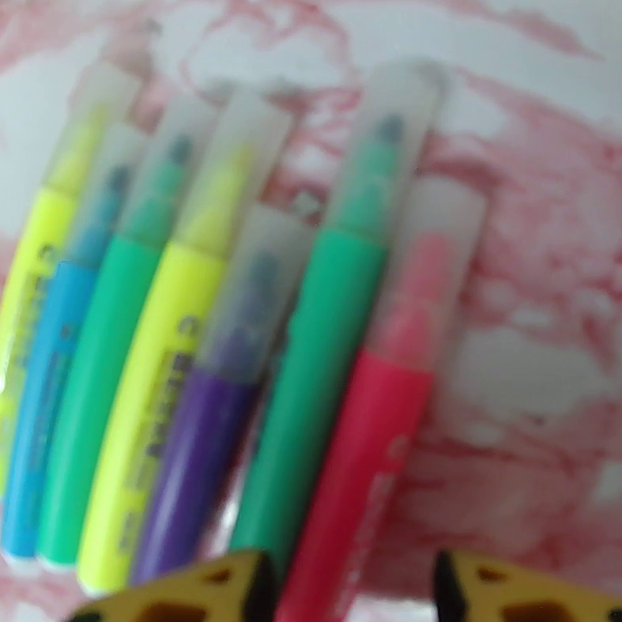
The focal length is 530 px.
After rotating the photo 90 degrees counterclockwise, is the pink pen near (395, 365) lower or higher than the blue pen near (72, 286)?
[A] higher
[B] lower
[A] higher
Would the yellow pen near (250, 134) have to move rightward in the image to sit directly above or below the green pen near (402, 98)?
[A] yes
[B] no
[A] yes
If you crop this photo a little at a time from the bottom edge, which of the yellow pen near (250, 134) or the pink pen near (395, 365) gets cut off first?
[A] the yellow pen
[B] the pink pen
[B] the pink pen
Would light from a torch held at the translucent pen cap near (444, 213) have to travel left or right across the picture to reach the blue pen near (72, 286)?
[A] left
[B] right
[A] left
